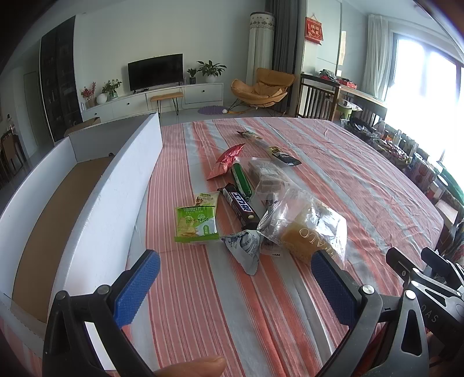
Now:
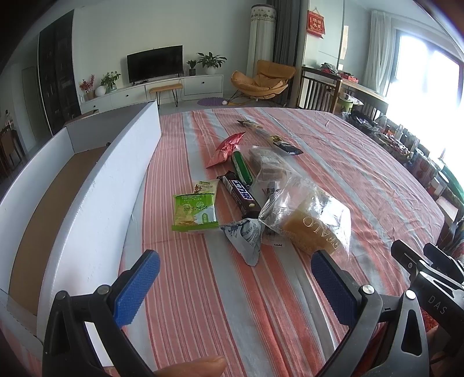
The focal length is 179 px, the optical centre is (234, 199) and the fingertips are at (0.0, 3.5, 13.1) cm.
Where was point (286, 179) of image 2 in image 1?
[284, 191]
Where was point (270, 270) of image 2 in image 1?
[268, 278]
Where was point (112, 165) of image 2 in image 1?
[116, 178]
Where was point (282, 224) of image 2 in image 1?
[279, 235]
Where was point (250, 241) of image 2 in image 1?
[249, 252]
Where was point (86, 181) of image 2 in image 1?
[92, 194]
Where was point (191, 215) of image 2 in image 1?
[193, 227]
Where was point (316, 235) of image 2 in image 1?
[312, 246]
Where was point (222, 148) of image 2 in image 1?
[222, 160]
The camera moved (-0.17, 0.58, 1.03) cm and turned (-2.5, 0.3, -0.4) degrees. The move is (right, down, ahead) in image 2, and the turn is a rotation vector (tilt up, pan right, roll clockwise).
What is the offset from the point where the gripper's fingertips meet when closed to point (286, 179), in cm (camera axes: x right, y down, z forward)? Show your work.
In image 1: (284, 191)
Lens distortion: small
With the camera's turn undone = (284, 191) rotated by (2.5, -0.3, 0.4) degrees = (283, 184)
Shift in y = 184 - 179 = 5 px, too small to triangulate
Depth by eye ≈ 27.4 cm
Right of the camera = (x - centre x) · depth / focal length = (286 - 234) · 27.4 / 179 = 8.0 cm
Down from the camera = (y - centre y) · depth / focal length = (179 - 199) · 27.4 / 179 = -3.1 cm
Offset = (right, down, depth) - fingertips = (8.0, -3.1, 27.4) - (0.0, 3.5, 13.1) = (8.0, -6.6, 14.3) cm
Between the fingers? no
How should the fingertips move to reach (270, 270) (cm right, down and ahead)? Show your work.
In image 1: (268, 278)
Lens distortion: small
With the camera's turn undone = (268, 278) rotated by (2.5, -0.3, 0.4) degrees = (266, 269)
Shift in x = 266 - 270 = -4 px, too small to triangulate
Depth by eye ≈ 19.2 cm
Right of the camera ≈ 4.1 cm
Down from the camera ≈ 8.2 cm
Offset = (right, down, depth) - fingertips = (4.1, 8.2, 19.2) - (0.0, 3.5, 13.1) = (4.1, 4.7, 6.1) cm
Between the fingers? no
